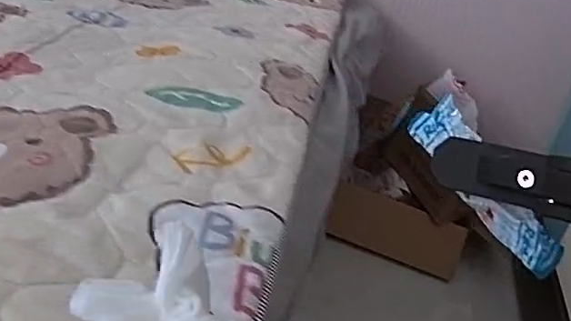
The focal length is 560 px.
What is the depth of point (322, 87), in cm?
79.3
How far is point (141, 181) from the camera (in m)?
0.456
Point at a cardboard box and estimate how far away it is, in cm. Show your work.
Location: (395, 229)
Edge pixels: (386, 256), (406, 203)
Size in pixels = sqrt((406 - 386)**2 + (256 - 203)**2) = 57 px
True size ~ 15.3 cm
Distance = focal length * true size / size in pixels = 560 * 15.3 / 57 = 150.3 cm
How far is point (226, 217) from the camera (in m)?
0.440
